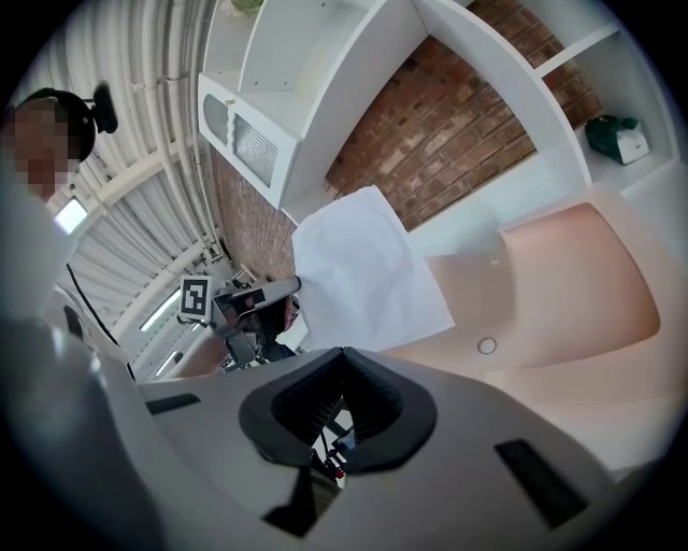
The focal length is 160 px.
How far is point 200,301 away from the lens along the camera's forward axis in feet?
0.599

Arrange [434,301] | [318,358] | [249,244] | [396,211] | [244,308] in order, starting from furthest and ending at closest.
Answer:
[249,244], [396,211], [244,308], [434,301], [318,358]

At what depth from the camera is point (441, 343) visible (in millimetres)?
242

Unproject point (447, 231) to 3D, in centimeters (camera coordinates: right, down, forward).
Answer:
(37.5, -13.7, 51.7)

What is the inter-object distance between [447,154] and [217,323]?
2.378ft

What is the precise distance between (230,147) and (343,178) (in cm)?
49.7

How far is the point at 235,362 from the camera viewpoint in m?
0.199

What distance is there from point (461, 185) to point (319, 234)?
0.546 metres

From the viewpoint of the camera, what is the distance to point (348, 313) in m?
0.214

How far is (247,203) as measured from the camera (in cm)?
132.4

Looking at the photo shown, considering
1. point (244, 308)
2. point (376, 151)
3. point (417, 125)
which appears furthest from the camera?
point (376, 151)

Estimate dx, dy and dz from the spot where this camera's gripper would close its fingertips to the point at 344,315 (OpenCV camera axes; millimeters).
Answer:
(9, 9, 110)

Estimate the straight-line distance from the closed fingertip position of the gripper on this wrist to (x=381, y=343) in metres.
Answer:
0.111

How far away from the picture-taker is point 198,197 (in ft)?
4.468

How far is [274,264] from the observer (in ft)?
6.229

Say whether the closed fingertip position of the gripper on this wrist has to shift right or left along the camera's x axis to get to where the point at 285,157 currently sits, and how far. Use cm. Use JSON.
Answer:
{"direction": "left", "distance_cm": 15.4}

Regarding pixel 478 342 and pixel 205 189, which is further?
pixel 205 189

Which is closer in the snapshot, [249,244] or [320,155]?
[320,155]

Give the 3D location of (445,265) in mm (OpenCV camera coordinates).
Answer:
(259, -12, 372)

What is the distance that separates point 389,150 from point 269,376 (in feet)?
2.274

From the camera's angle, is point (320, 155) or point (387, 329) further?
point (320, 155)

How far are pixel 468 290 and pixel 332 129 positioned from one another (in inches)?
21.37

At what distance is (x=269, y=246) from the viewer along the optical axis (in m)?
1.662

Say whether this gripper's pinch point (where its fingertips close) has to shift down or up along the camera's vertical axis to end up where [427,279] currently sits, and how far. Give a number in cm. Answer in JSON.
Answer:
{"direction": "up", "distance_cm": 4.2}

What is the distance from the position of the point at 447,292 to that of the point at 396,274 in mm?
198

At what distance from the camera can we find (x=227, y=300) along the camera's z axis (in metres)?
0.202

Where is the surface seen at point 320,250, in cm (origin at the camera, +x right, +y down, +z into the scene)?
(-3.4, -3.0, 24.4)
